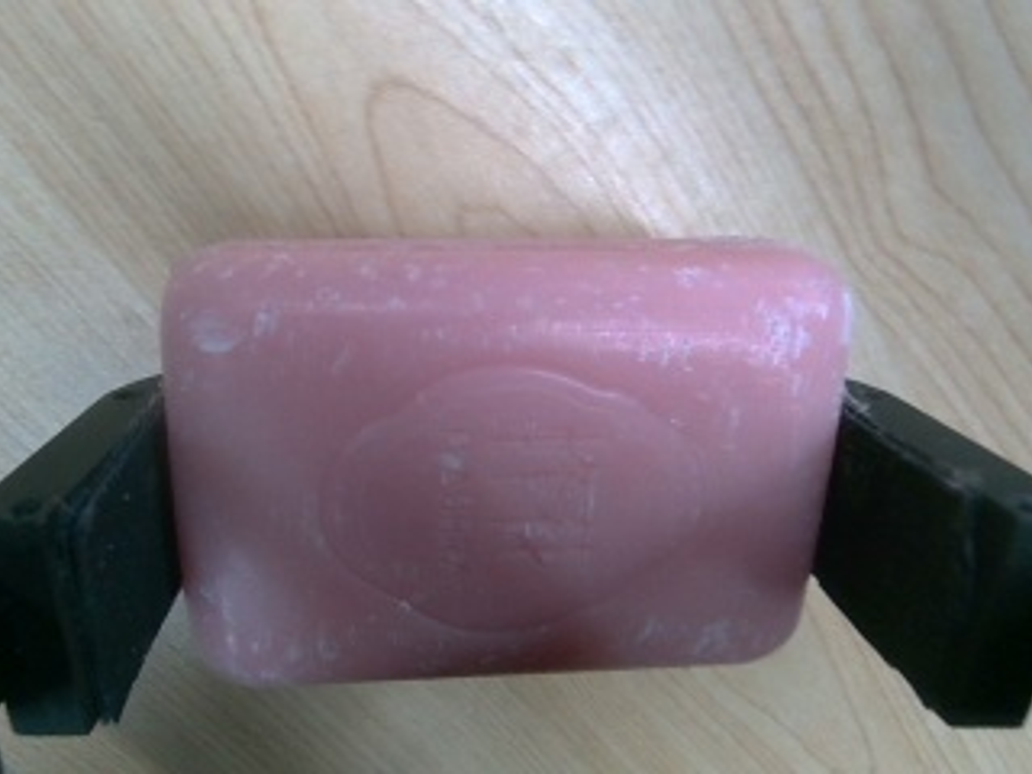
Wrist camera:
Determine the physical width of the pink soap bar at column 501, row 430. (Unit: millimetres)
46 millimetres
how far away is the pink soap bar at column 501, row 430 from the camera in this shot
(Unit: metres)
0.068 metres
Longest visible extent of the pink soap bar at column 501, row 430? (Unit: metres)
0.069 metres
